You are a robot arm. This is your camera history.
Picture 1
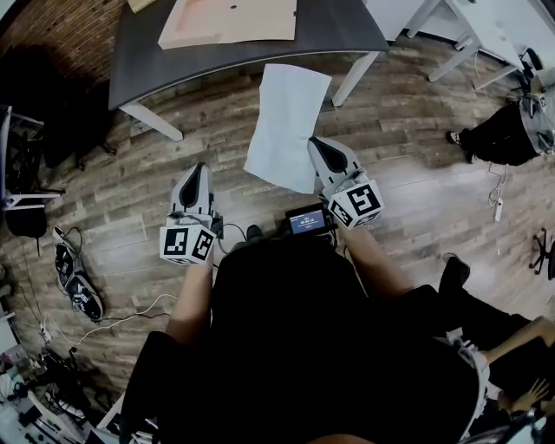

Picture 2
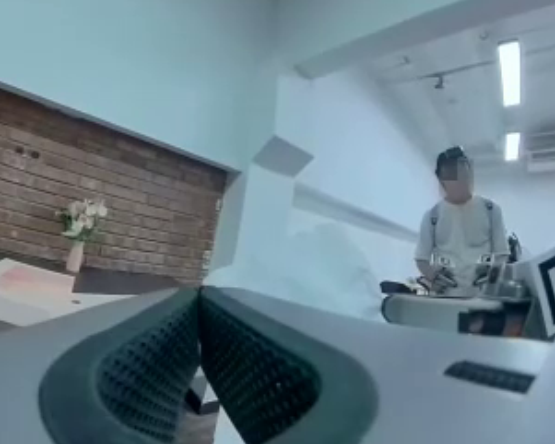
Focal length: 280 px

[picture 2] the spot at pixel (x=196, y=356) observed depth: 0.11 meters
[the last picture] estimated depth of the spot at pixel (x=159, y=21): 1.10 meters
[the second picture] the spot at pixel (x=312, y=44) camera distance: 1.50 meters
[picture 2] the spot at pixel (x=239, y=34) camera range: 1.52 meters
